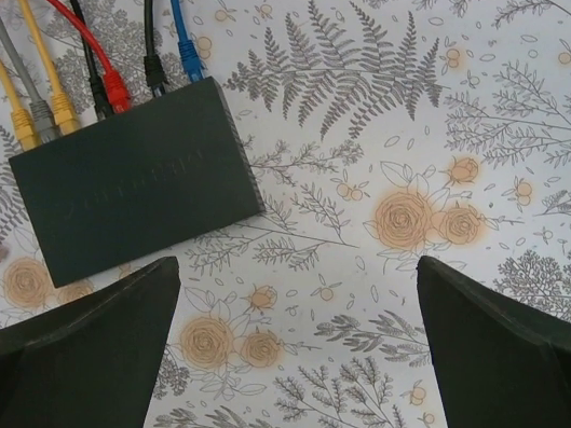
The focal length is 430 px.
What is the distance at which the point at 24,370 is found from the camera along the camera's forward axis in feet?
0.226

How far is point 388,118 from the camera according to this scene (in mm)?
303

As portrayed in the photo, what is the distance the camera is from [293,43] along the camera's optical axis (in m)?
0.308

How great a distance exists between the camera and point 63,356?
0.079 meters

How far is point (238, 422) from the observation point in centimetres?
31.8

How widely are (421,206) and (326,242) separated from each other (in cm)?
7.3

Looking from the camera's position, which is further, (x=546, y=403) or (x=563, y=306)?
(x=563, y=306)

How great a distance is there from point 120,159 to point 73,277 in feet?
0.295

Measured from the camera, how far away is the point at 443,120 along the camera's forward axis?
29.9 centimetres

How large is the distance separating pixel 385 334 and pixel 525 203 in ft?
0.450

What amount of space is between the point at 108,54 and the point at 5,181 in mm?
126

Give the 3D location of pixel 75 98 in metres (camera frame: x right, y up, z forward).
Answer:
(-0.159, 0.088, 0.325)

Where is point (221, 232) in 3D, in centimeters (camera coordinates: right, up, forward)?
(-4.7, -1.3, 31.6)

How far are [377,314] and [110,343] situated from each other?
0.238 m

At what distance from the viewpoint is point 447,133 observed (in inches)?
11.76

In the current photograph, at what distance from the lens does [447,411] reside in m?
0.118

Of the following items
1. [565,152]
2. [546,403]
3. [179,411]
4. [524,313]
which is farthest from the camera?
[179,411]

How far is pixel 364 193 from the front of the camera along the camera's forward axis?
1.002ft

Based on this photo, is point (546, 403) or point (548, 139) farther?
point (548, 139)

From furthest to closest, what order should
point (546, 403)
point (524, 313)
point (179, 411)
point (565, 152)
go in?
1. point (179, 411)
2. point (565, 152)
3. point (524, 313)
4. point (546, 403)

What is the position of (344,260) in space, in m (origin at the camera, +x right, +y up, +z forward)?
(0.043, -0.034, 0.308)

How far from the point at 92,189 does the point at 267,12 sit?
178 mm

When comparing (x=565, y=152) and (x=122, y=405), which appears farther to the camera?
(x=565, y=152)
